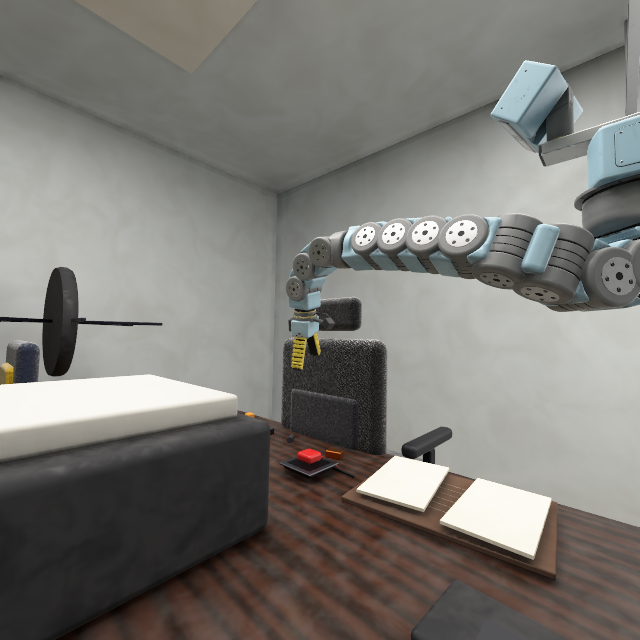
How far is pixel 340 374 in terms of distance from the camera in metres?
1.215

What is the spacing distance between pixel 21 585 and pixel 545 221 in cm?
286.0

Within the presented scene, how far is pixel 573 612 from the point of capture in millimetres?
479

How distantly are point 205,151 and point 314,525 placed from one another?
11.681 feet

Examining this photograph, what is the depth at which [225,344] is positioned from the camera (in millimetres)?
3663

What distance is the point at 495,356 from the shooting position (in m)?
2.432

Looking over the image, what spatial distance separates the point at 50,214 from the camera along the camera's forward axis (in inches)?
100.53

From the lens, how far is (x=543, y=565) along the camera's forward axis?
55.7 centimetres

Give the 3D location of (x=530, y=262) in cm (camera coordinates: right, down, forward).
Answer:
(32.7, -8.9, 50.8)

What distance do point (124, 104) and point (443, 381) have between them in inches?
135.14

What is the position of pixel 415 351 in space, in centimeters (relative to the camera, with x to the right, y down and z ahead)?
(83.7, 27.6, 286.3)

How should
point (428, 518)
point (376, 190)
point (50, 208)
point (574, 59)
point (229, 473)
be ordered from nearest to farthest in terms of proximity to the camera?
1. point (229, 473)
2. point (428, 518)
3. point (574, 59)
4. point (50, 208)
5. point (376, 190)

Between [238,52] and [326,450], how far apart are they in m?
2.484

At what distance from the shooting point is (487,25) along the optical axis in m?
1.920

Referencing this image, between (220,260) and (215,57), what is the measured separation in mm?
1866

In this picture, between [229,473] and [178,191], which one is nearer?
[229,473]

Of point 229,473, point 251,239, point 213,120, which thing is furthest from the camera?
point 251,239

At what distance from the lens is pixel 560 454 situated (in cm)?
214.2

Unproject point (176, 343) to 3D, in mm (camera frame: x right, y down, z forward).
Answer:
(-1431, 234, 3258)

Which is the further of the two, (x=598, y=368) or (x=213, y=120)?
(x=213, y=120)

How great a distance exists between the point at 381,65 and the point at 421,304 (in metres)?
1.774

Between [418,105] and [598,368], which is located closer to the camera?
[598,368]

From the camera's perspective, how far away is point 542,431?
7.265 ft
